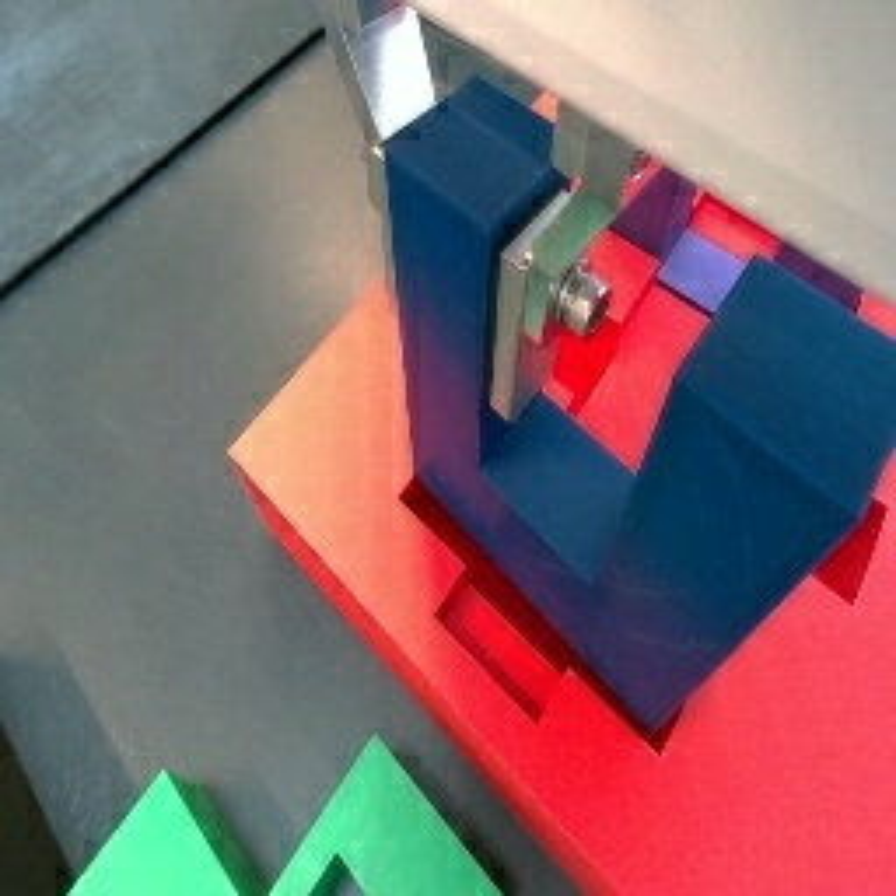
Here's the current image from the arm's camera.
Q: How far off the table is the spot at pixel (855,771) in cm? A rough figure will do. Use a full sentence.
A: Measured up from the table, the spot at pixel (855,771) is at 6 cm.
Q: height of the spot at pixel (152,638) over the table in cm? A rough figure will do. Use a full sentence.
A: Measured up from the table, the spot at pixel (152,638) is at 0 cm.
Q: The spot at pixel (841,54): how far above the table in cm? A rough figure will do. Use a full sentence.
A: Relative to the table, the height of the spot at pixel (841,54) is 19 cm.
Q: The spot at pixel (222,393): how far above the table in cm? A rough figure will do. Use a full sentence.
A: Relative to the table, the height of the spot at pixel (222,393) is 0 cm.
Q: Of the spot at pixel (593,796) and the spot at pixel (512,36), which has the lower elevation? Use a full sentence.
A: Of the spot at pixel (593,796) and the spot at pixel (512,36), the spot at pixel (593,796) is lower.
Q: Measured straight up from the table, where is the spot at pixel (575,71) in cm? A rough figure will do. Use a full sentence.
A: Measured up from the table, the spot at pixel (575,71) is at 18 cm.
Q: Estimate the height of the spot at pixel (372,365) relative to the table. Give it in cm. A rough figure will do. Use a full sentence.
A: Measured up from the table, the spot at pixel (372,365) is at 5 cm.
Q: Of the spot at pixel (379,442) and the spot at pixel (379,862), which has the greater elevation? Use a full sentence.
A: Of the spot at pixel (379,442) and the spot at pixel (379,862), the spot at pixel (379,442) is higher.
